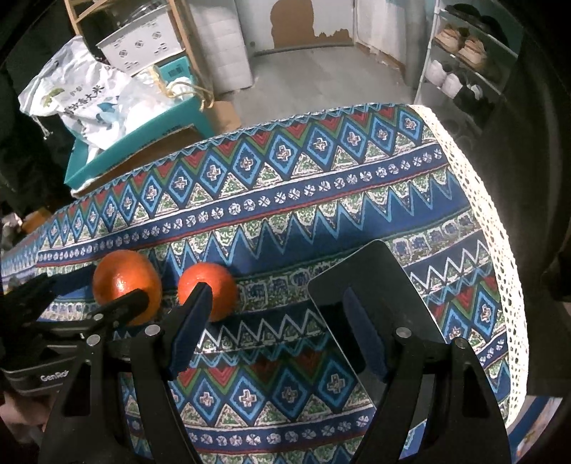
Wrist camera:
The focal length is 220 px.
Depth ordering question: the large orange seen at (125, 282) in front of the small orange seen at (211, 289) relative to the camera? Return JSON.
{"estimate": false}
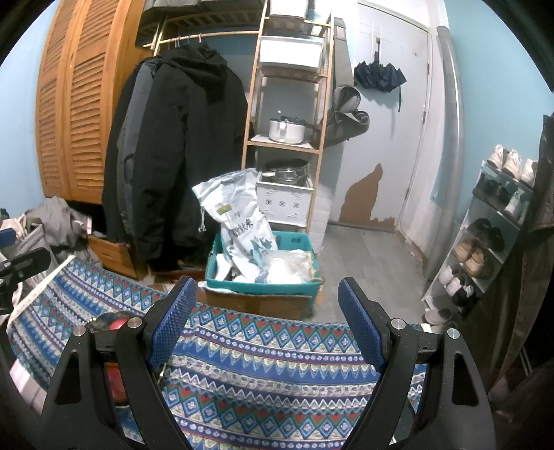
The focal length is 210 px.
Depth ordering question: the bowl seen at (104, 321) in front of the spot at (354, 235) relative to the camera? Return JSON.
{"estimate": true}
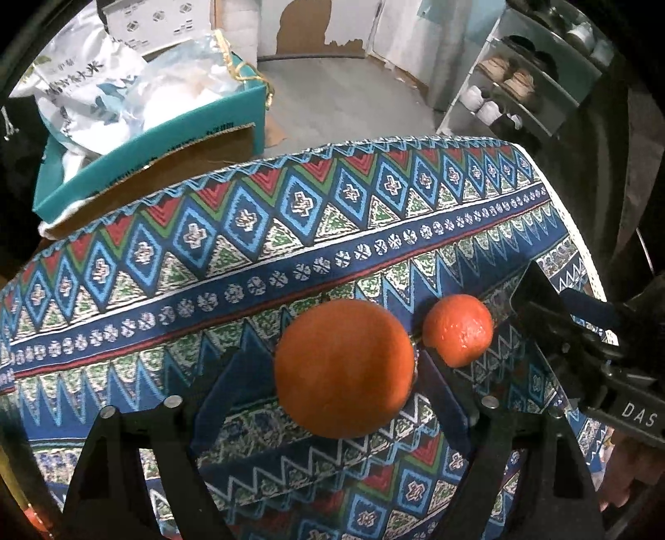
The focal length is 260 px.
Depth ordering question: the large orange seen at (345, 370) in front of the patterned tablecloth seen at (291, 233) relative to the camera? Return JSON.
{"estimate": true}
